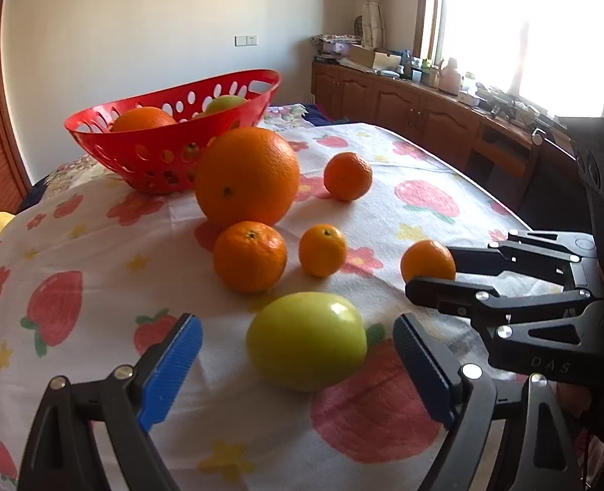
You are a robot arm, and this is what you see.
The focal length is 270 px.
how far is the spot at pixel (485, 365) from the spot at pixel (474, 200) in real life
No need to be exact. 220 mm.
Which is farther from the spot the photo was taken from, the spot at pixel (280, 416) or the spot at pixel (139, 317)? The spot at pixel (139, 317).
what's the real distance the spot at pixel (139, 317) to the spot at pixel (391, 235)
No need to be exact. 205 mm.
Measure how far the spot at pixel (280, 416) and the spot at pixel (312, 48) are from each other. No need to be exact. 2412 mm.
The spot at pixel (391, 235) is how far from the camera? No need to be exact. 219 mm.
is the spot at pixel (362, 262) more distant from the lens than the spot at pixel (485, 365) Yes.
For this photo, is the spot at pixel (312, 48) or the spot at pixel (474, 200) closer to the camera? The spot at pixel (474, 200).
